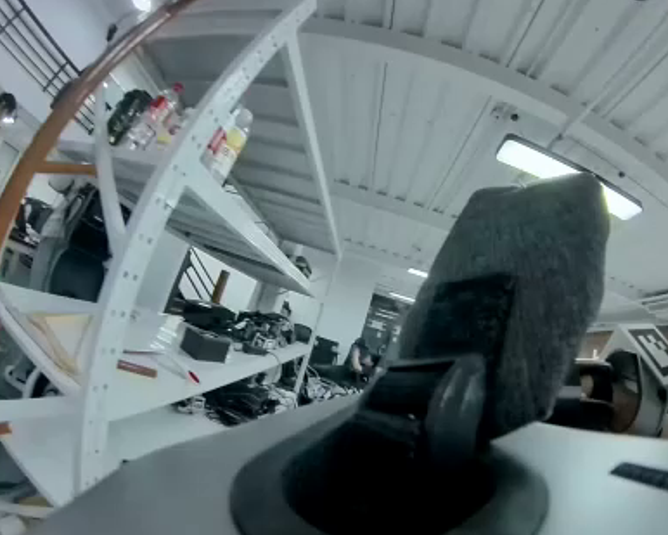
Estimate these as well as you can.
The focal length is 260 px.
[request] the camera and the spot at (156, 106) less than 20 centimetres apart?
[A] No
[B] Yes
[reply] [A]
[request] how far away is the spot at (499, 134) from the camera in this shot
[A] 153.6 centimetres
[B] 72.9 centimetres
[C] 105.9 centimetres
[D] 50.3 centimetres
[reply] [A]
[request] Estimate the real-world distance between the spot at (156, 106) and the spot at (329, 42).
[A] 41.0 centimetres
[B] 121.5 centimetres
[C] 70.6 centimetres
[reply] [B]
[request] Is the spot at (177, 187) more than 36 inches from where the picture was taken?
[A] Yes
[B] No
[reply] [B]
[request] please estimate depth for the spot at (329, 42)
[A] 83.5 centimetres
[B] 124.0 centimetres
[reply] [B]
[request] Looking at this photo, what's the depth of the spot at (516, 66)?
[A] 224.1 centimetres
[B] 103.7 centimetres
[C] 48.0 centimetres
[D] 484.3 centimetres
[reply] [B]
